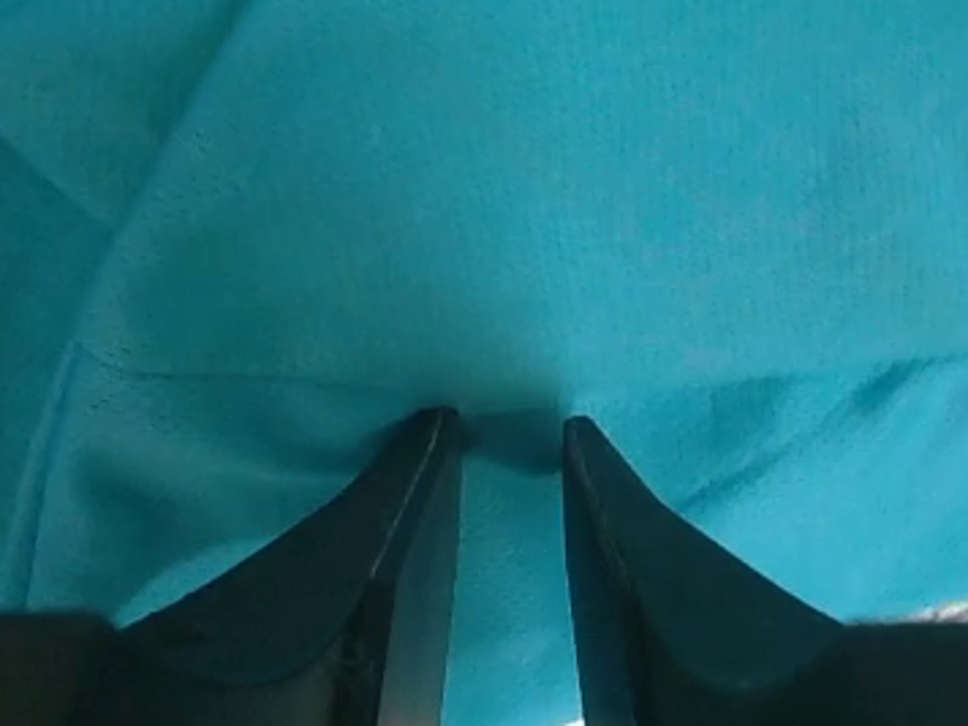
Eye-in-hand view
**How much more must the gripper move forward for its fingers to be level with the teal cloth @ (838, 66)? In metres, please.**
roughly 0.025 m

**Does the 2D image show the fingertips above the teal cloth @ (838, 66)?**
no

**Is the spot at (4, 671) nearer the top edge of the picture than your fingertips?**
no

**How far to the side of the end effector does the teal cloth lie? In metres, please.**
0.042 m right

